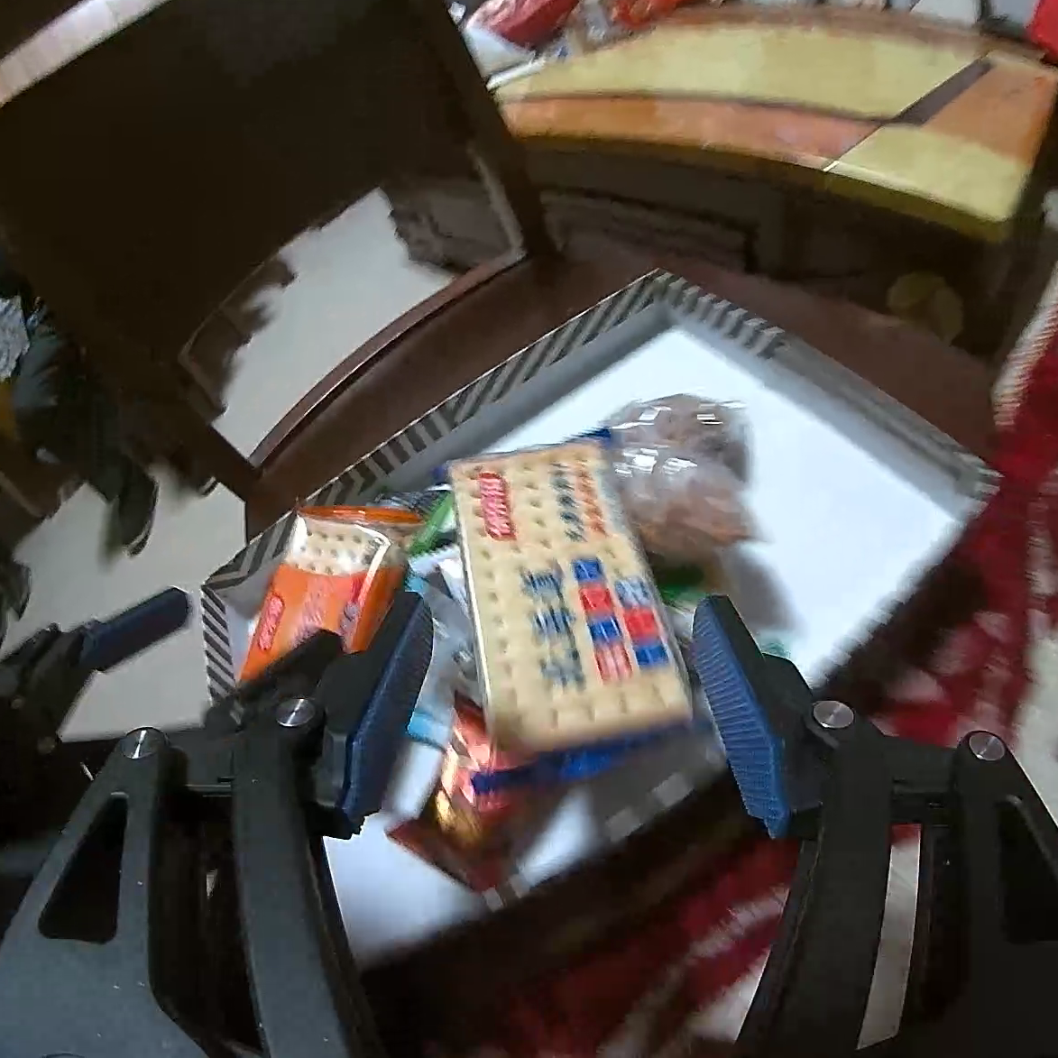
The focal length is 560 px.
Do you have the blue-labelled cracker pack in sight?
Yes
